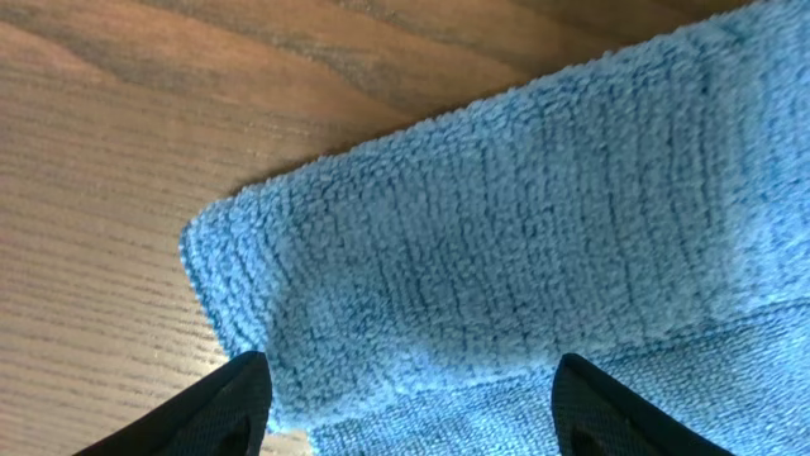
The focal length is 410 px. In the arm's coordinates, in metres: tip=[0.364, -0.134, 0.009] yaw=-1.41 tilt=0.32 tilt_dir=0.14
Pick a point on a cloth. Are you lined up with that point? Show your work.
Cloth: at (575, 219)
Where the gripper would land: (404, 354)
Gap right in the picture ≈ 0.041 m
Gap up in the picture ≈ 0.036 m
Picture right, in the arm's axes = (cos(yaw), sin(yaw)) = (cos(-1.41), sin(-1.41)) = (0.160, -0.987)
Picture up, in the arm's axes = (-sin(yaw), cos(yaw)) = (0.987, 0.160)
Move = gap right × picture right + gap up × picture up = 0.041 × (0.160, -0.987) + 0.036 × (0.987, 0.160) = (0.042, -0.035) m
Target = tip + move = (0.364, -0.134) + (0.042, -0.035) = (0.406, -0.169) m
Length of the move = √(0.042² + (-0.035)²) = 0.055 m
Lined up (within 0.02 m)? 0.055 ≥ 0.02, so no
